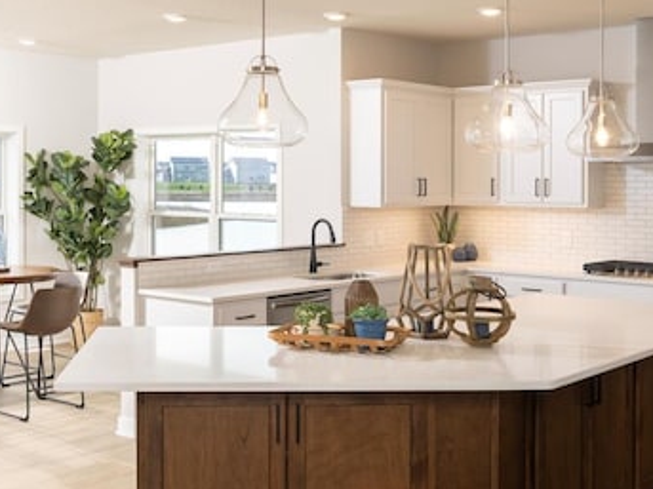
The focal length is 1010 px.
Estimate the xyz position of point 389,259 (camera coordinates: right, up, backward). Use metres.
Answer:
(0.48, -0.12, -7.92)

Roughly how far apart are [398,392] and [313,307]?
672mm

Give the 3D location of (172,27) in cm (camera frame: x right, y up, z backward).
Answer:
(-114, 160, -736)

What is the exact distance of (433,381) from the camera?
11.2 ft

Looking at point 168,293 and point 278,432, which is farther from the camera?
point 168,293

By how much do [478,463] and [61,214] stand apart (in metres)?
5.85

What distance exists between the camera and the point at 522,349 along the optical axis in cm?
403

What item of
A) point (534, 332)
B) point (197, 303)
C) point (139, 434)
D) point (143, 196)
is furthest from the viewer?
point (143, 196)

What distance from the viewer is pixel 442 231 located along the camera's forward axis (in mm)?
8223

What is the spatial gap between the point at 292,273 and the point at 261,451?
3374 mm

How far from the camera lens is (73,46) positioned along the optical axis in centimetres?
834

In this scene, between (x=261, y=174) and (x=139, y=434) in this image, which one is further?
(x=261, y=174)

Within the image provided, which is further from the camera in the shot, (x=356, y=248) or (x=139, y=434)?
(x=356, y=248)

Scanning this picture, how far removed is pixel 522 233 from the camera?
26.5 ft

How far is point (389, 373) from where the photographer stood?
3.50 metres

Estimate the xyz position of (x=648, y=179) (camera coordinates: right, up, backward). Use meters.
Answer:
(2.28, 0.46, -7.39)

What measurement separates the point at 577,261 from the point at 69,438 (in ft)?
13.3

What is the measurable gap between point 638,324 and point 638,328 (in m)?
0.13

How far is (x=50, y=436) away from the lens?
5815 millimetres

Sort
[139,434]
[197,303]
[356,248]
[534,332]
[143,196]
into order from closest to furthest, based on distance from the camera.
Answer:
[139,434]
[534,332]
[197,303]
[356,248]
[143,196]

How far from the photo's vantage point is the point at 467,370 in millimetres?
3566

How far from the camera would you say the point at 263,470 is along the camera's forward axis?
3.53 m

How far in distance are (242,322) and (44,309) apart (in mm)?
1431
